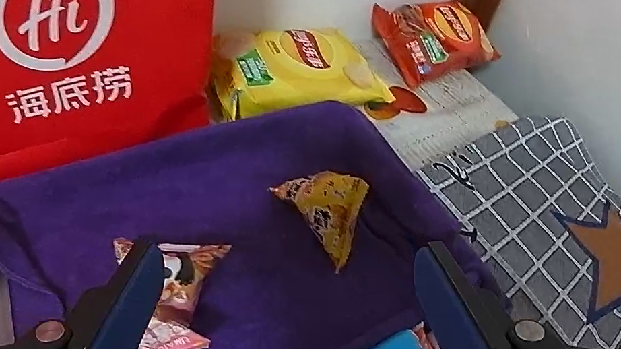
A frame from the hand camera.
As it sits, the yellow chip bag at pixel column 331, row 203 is 0.07 metres tall.
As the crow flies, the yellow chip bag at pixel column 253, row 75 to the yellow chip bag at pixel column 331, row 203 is 0.15 metres.
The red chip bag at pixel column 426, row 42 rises 0.06 metres from the work surface.
